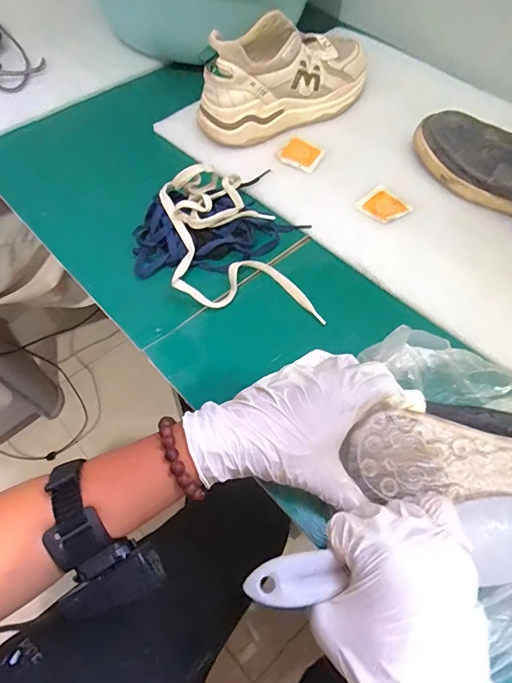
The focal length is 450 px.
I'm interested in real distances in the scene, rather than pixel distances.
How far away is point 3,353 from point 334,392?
0.796 m

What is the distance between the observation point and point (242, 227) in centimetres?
45.7

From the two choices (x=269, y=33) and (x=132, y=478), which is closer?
(x=132, y=478)

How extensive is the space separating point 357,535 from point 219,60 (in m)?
0.468

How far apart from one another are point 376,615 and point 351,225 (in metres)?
0.360

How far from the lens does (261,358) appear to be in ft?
1.411

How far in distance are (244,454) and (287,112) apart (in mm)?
416

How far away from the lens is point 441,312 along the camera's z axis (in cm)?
43.1

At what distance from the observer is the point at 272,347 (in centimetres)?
43.2

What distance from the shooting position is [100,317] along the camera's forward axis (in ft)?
4.066

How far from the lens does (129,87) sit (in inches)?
24.19

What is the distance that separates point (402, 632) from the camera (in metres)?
0.223

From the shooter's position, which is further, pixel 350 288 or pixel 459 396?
pixel 350 288

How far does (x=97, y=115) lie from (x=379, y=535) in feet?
2.005

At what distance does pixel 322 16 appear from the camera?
2.253ft

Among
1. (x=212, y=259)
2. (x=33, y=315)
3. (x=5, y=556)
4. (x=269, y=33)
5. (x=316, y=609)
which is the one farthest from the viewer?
(x=33, y=315)

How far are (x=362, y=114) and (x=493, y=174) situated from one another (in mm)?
204

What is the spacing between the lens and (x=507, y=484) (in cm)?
31.9

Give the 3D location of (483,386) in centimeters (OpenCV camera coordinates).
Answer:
(19.0, 3.8, 37.8)

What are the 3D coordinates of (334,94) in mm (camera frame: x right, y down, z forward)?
(96, -303, 553)

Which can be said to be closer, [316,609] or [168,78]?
[316,609]

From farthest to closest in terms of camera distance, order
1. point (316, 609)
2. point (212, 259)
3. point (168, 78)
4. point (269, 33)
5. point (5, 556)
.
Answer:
point (168, 78)
point (269, 33)
point (212, 259)
point (5, 556)
point (316, 609)

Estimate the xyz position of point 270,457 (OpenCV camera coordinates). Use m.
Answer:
(0.010, 0.079, 0.310)
